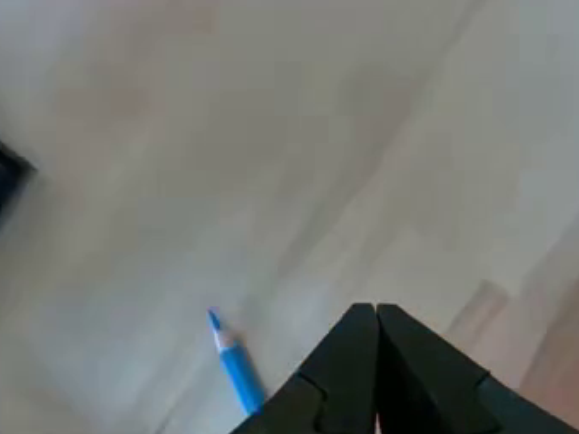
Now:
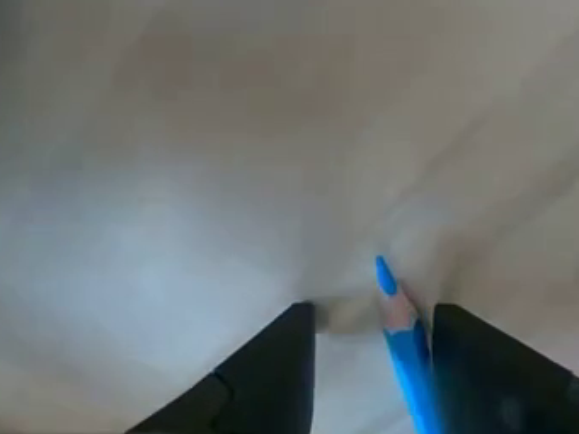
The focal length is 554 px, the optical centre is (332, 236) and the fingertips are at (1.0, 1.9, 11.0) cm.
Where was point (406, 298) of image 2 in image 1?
[228, 330]
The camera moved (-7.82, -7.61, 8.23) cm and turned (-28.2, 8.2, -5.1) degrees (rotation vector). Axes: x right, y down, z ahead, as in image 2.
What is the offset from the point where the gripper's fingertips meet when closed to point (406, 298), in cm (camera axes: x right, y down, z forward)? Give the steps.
Match in image 1: (228, 330)
Lens distortion: small
Without the rotation = (228, 330) rotated by (28.2, -8.2, 5.1) degrees = (139, 33)
Shift in x = 139 - 406 = -267 px
Pixels from centre = 139 - 332 = -193 px
Depth = (focal length * move right - pixels from centre * move ahead) / shift = (554 * (-7.82) - (-193) * 8.23) / (-267) = (-4332.28 - (-1588.39)) / (-267) = -2743.89 / (-267) = 10.3 cm
Right of the camera = (x - centre x) * depth / focal length = (406 - 332) * 10.3 / 554 = 1.4 cm
Down from the camera = (y - centre y) * depth / focal length = (298 - 236) * 10.3 / 554 = 1.2 cm
From the fingertips = (right, down, depth) - fingertips = (1.4, 1.2, 10.3) - (1.0, 1.9, 11.0) = (0.4, -0.7, -0.7) cm
Between the fingers? yes
